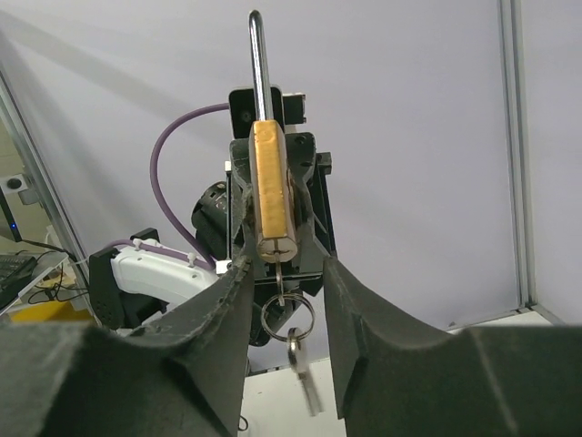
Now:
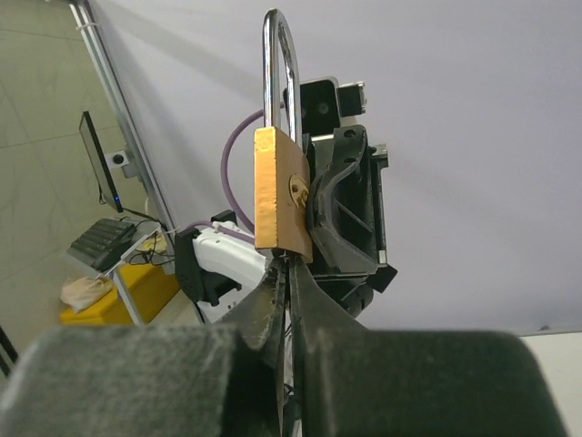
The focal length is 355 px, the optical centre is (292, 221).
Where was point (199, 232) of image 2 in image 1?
[118, 251]
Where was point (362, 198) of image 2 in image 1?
moved
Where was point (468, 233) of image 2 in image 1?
[383, 242]
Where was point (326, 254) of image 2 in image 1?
moved
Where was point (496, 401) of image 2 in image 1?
on the gripper
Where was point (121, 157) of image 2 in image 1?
[18, 182]
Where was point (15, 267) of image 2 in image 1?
out of view
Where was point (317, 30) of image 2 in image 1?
[233, 54]
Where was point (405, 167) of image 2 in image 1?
hidden
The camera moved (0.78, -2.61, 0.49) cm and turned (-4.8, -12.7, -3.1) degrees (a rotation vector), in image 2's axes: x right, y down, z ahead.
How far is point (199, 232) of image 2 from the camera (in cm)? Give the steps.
In image 1: (118, 251)
Lens distortion: small
With the camera's turn undone = (118, 251) rotated by (4.8, 12.7, 3.1) degrees = (207, 213)
Disparity in y = 213 − 232 = -19 px
Pixels from centre = 213 − 221 = -8 px
Depth = (focal length × move down − pixels from centre × move ahead) ÷ disparity = (355 × (-2.61) − (-8) × 0.49) ÷ (-19) = (-926.55 − (-3.92)) ÷ (-19) = -922.63 ÷ (-19) = 48.6 cm
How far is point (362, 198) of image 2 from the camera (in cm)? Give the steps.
In image 1: it moved, so can't triangulate
Estimated depth ≈ 22.8 cm
